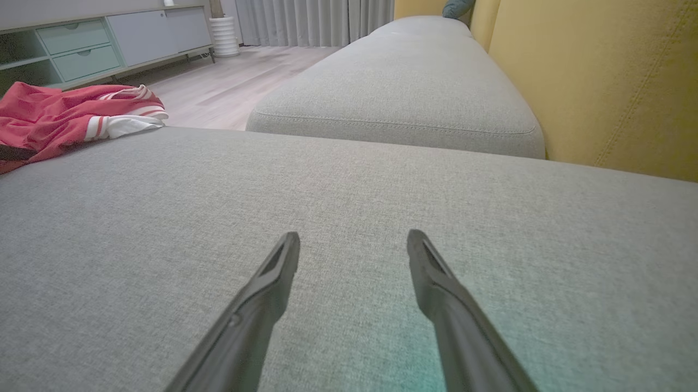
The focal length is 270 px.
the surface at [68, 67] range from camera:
1.572 meters
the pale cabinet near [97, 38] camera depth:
1.684 meters
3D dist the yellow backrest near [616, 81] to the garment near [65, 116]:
0.684 meters
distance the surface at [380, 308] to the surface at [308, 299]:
0.036 meters
